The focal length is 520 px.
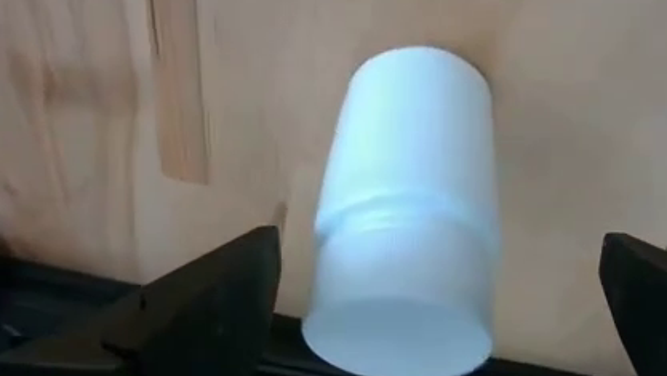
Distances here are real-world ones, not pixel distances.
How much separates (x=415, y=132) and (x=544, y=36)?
0.048 metres

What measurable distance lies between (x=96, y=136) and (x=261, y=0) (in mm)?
80

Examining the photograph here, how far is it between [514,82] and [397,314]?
7.7 cm

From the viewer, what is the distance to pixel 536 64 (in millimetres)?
129

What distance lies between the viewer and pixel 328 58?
139 millimetres

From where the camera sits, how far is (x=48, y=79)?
162 millimetres

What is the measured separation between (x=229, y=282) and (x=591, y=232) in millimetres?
141

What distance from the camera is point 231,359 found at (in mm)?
88

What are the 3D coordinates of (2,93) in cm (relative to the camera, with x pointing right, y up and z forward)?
(-9.9, 2.9, 16.9)

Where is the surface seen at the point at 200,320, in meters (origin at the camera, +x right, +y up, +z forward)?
(-0.018, -0.019, 0.077)

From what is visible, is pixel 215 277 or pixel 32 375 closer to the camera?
pixel 32 375

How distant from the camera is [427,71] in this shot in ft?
0.396

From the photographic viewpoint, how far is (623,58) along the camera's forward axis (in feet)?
0.405

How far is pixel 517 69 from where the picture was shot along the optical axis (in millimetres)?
132

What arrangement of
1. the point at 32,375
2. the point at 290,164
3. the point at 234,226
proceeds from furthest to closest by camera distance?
the point at 234,226, the point at 290,164, the point at 32,375

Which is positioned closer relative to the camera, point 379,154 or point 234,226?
point 379,154

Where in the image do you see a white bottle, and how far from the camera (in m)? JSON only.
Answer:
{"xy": [405, 221], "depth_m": 0.093}

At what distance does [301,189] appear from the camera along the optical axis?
0.181 m
